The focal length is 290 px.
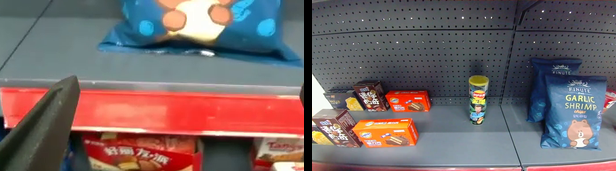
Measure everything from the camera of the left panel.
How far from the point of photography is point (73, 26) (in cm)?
36.9

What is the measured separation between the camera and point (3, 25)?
37.7cm

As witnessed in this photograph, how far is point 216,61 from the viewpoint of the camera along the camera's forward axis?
11.68 inches

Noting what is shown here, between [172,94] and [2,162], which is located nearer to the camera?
[2,162]

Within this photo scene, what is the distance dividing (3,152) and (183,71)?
22.0 cm

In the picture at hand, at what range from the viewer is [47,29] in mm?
364

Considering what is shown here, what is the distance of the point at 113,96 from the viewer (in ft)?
0.909

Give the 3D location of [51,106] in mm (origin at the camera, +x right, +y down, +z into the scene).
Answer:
(-35, 8, 104)

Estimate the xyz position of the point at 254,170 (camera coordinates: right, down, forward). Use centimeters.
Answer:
(23.9, 19.8, 64.6)

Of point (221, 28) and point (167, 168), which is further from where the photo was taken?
point (167, 168)

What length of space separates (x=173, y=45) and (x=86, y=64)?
93 millimetres

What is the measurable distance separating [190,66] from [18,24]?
0.231 metres

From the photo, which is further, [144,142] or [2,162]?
[144,142]

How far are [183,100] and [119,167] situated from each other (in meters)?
0.427

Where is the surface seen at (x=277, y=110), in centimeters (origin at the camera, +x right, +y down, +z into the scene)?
(11.7, 2.3, 26.2)

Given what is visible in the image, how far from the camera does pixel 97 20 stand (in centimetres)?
37.8

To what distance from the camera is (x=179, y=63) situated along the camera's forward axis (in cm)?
29.9

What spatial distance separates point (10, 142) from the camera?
0.087 meters

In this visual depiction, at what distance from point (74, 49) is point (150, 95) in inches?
4.48

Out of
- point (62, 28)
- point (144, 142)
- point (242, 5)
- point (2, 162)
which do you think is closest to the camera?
point (2, 162)

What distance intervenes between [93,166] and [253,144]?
37.0 centimetres

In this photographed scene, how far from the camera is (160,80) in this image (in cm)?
28.0

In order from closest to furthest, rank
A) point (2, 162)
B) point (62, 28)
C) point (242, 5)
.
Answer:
point (2, 162), point (242, 5), point (62, 28)
